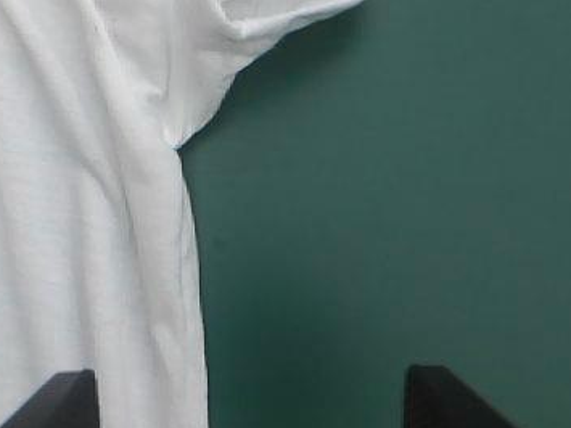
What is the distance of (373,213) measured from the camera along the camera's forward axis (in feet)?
0.932

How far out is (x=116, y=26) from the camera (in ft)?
0.935

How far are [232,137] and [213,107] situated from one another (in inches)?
0.51

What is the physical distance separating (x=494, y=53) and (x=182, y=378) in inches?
6.26

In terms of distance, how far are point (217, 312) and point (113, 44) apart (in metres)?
0.104

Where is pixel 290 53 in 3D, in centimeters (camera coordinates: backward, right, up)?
(-28.8, 0.2, 5.8)

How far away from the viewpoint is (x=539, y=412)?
0.913 ft

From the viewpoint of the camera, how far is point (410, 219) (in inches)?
11.19

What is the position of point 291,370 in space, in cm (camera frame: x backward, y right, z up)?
(-27.7, 0.2, -5.5)

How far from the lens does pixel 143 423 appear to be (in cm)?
27.4

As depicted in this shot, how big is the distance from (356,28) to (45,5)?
0.113m

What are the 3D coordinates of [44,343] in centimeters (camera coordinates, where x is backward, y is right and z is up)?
(-27.5, -8.5, -4.6)

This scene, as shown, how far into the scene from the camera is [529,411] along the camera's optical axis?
27.9 cm

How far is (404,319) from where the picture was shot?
0.281 m

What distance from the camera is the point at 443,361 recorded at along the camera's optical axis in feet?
0.918

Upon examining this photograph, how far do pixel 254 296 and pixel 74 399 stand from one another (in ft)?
0.578

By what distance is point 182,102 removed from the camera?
0.931ft
